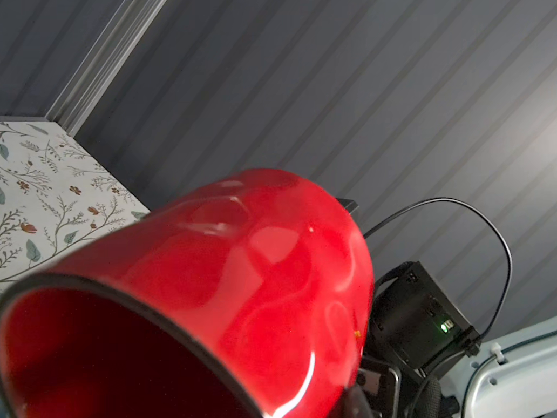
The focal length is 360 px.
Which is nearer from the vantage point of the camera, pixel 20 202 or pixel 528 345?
pixel 528 345

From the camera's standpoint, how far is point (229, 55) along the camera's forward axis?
2.089 ft

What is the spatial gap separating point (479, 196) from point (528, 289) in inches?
7.32

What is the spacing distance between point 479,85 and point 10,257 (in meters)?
0.676

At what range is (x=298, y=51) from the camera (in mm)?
613

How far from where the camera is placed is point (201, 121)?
0.669 metres

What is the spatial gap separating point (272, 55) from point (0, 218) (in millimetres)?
433

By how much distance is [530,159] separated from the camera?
57.3 centimetres

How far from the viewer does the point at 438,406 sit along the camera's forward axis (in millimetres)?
265

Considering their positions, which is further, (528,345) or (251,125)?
(251,125)

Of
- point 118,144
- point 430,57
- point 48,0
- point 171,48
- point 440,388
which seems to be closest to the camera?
point 440,388

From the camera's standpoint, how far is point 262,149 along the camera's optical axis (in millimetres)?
658

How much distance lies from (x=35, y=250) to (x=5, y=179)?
0.112 meters

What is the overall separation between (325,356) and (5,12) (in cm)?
59.6

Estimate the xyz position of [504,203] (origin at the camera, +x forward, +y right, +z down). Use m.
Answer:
(0.594, 0.395, -0.009)

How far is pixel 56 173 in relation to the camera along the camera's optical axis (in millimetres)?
566

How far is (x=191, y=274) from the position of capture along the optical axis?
74mm

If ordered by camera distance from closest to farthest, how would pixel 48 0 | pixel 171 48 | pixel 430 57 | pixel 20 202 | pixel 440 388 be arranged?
pixel 440 388
pixel 20 202
pixel 48 0
pixel 430 57
pixel 171 48

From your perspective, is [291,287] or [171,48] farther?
[171,48]

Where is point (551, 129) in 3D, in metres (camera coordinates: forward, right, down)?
(0.557, 0.456, -0.124)

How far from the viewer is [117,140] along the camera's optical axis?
0.708m

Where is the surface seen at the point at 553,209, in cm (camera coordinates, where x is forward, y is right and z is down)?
(58.0, 47.6, 0.0)

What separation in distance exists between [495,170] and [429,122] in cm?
13.8
